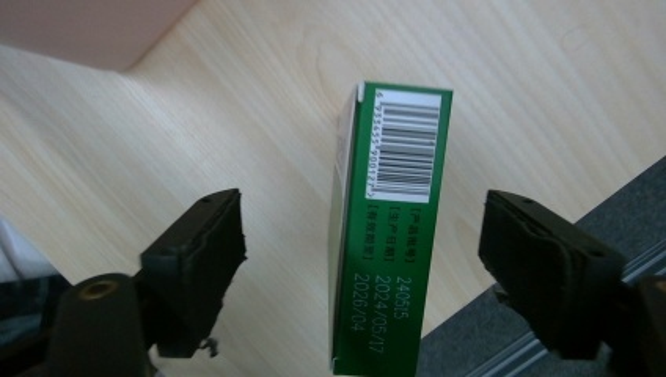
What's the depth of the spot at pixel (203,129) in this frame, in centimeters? approx. 23.9 cm
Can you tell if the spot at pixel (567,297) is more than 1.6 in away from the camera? yes
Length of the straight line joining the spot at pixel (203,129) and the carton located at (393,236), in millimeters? approx. 181 mm
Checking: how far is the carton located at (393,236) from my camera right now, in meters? approx. 0.105 m
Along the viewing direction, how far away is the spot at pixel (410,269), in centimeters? approx. 10.7 cm
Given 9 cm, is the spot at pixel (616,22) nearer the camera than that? no
